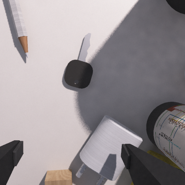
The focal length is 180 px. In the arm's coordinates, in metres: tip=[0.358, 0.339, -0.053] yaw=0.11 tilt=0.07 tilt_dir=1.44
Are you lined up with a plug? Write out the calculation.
Plug: pixel (107, 149)
Where the gripper would land: (72, 132)
Error right in the image ≈ 0.027 m
Error up in the image ≈ -0.004 m
Image right, in the arm's axes = (cos(yaw), sin(yaw)) = (cos(0.11), sin(0.11)) = (0.994, 0.110)
Image up, in the arm's axes = (-sin(yaw), cos(yaw)) = (-0.110, 0.994)
Move = error right · image right + error up · image up = 0.027 · (0.994, 0.110) + (-0.004) · (-0.110, 0.994) = (0.027, -0.001) m
Target = tip + move = (0.358, 0.339) + (0.027, -0.001) = (0.385, 0.338) m
Distance to move = √(0.027² + (-0.001)²) = 0.027 m
Lined up (within 0.02 m)? 0.027 ≥ 0.02, so no
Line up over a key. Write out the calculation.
Key: pixel (79, 67)
Where the gripper would land: (72, 132)
Error right in the image ≈ 0.003 m
Error up in the image ≈ 0.057 m
Image right, in the arm's axes = (cos(yaw), sin(yaw)) = (cos(0.11), sin(0.11)) = (0.994, 0.110)
Image up, in the arm's axes = (-sin(yaw), cos(yaw)) = (-0.110, 0.994)
Move = error right · image right + error up · image up = 0.003 · (0.994, 0.110) + 0.057 · (-0.110, 0.994) = (-0.003, 0.057) m
Target = tip + move = (0.358, 0.339) + (-0.003, 0.057) = (0.355, 0.396) m
Distance to move = √((-0.003)² + 0.057²) = 0.057 m
Lined up before moving (within 0.02 m)? 0.057 ≥ 0.02, so no
